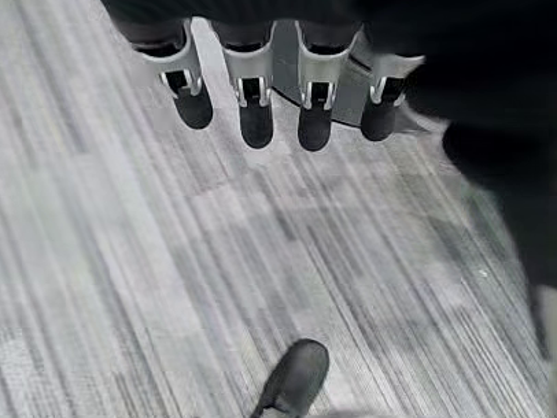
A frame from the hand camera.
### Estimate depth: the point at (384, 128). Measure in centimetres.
The point at (384, 128) sits about 18.7 cm away.

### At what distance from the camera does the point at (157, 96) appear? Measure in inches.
About 26.2 in.

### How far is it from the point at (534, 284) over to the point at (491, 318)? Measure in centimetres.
It comes to 59.4 cm.

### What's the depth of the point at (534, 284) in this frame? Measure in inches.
That's 3.9 in.

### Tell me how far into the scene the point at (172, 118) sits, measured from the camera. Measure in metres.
I'd say 0.660 m.

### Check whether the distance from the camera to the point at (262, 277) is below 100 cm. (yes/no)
Yes

